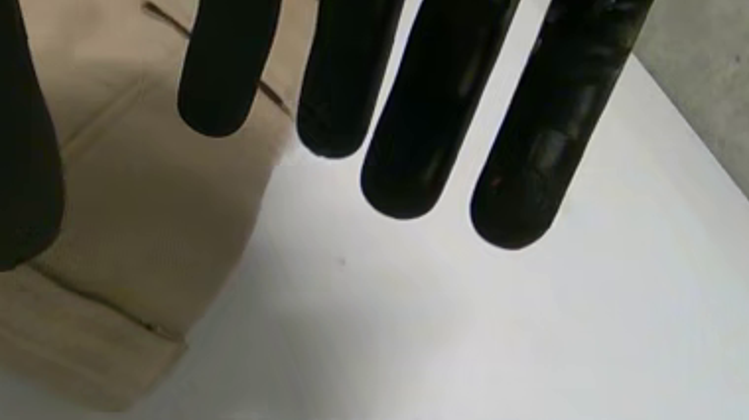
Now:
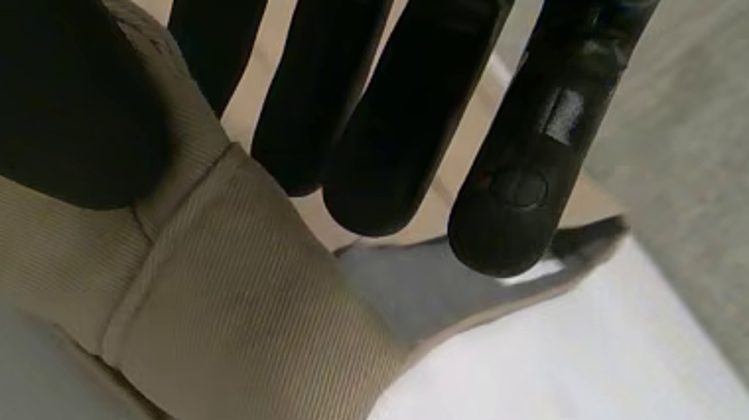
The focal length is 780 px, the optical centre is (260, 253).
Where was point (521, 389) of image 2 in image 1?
hidden
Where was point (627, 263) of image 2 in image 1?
[657, 117]
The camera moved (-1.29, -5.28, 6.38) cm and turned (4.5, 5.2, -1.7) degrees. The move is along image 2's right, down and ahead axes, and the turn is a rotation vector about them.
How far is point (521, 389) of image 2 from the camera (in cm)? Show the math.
In image 1: hidden, so can't triangulate
Depth ~ 29.0 cm
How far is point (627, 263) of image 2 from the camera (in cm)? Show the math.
In image 1: (657, 117)
Lens distortion: small
Corrected for the turn = (657, 117) rotated by (-4.5, -5.2, 1.7) degrees = (571, 194)
Parallax in y = 194 - 263 = -69 px
Pixels from centre = 194 - 253 = -59 px
Depth = (focal length * move down - pixels from centre * move ahead) / parallax = (780 * (-5.28) - (-59) * 6.38) / (-69) = (-4118.4 - (-376.42)) / (-69) = -3741.98 / (-69) = 54.2 cm
